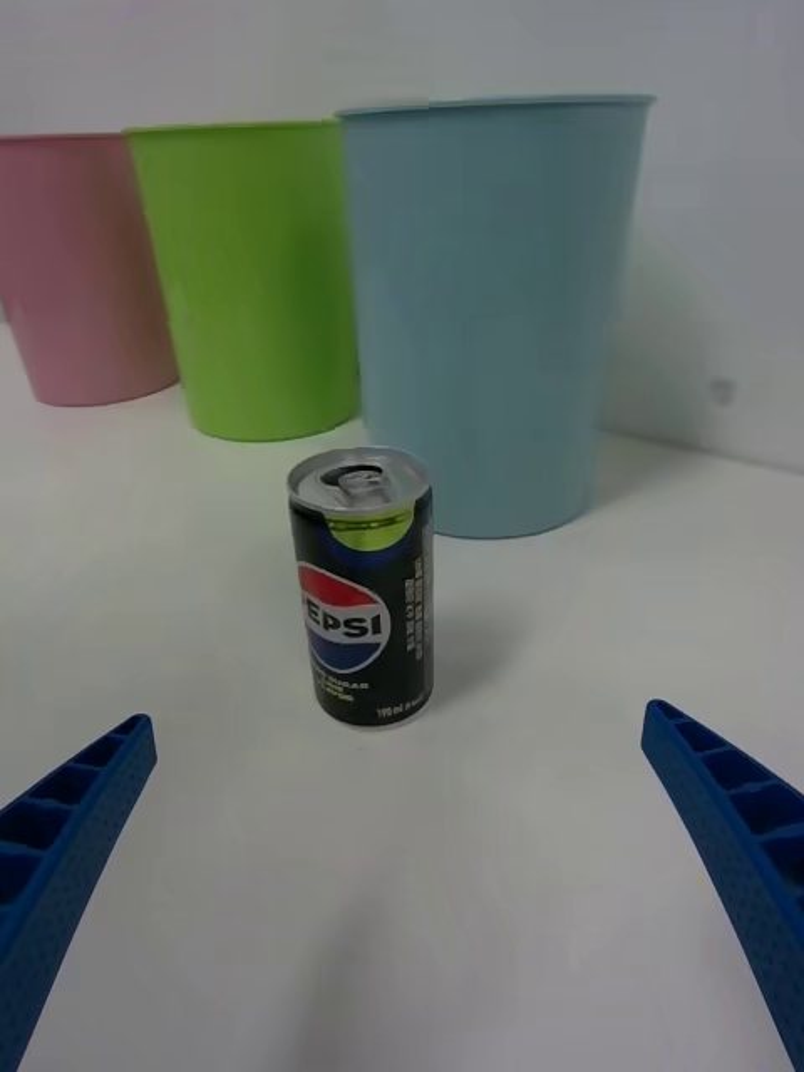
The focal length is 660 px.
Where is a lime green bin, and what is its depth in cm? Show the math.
Pixel: (252, 277)
Endpoints: (234, 124), (256, 440)
Size in pixels = sqrt((256 - 234)^2 + (440 - 124)^2) = 317 px
Real size ≈ 21.6 cm
Distance = focal length * real size / size in pixels = 660 * 21.6 / 317 = 45.0 cm
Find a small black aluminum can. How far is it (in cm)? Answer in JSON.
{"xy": [362, 585], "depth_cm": 23.3}
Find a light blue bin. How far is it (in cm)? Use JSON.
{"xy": [486, 310], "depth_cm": 32.2}
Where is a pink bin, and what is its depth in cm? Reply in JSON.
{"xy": [81, 270], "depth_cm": 56.3}
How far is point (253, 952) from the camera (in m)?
0.20
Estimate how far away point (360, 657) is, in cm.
25.0
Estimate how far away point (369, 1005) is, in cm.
18.3
